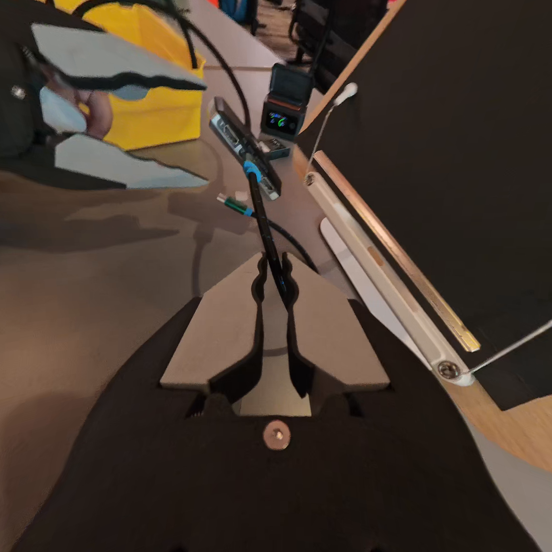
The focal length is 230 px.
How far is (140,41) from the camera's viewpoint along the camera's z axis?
1.257 feet

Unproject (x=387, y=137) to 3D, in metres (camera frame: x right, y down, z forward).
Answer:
(0.095, -0.117, 0.196)

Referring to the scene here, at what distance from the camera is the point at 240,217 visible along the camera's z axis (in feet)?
1.01

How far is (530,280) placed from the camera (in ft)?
0.46

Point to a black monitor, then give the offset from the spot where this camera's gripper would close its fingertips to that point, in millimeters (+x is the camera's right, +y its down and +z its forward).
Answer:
(448, 149), offset (126, -78, 16)

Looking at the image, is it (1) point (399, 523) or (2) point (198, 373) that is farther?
(2) point (198, 373)

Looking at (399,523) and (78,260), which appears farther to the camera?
(78,260)

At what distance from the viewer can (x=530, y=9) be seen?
14.6cm

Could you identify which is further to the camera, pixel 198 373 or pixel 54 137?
pixel 54 137

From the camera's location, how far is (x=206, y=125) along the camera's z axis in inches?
15.91

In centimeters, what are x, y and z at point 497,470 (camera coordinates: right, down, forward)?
(20.1, 17.7, 21.0)

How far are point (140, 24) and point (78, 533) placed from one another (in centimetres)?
57.6

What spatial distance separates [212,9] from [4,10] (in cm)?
97.4

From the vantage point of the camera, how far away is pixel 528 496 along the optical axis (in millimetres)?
204

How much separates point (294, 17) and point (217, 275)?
2855mm

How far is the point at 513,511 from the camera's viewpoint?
0.20 metres

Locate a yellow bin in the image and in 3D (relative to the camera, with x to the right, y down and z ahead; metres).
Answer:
(155,119), at (-0.162, -0.210, 0.311)

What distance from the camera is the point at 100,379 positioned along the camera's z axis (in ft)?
0.60

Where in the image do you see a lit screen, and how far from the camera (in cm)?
[282,121], 40.9 cm

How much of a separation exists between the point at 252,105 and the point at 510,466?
0.65 m

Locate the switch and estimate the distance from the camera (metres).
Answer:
[230,134], 0.189 metres
